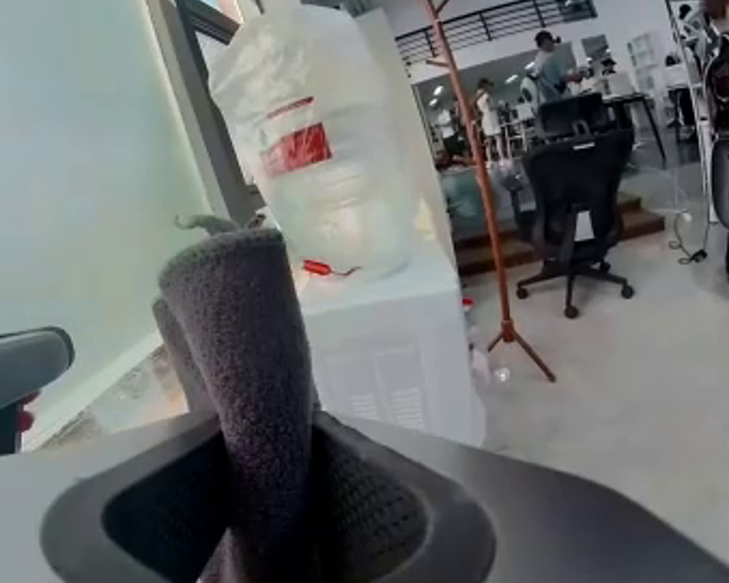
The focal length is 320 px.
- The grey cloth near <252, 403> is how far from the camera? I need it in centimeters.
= 8.3
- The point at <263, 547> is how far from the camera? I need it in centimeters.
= 8.7
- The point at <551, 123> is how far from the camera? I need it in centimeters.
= 129.9
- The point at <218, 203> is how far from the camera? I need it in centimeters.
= 100.6
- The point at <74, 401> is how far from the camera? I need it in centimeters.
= 46.8
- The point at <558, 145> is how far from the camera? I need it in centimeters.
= 128.9
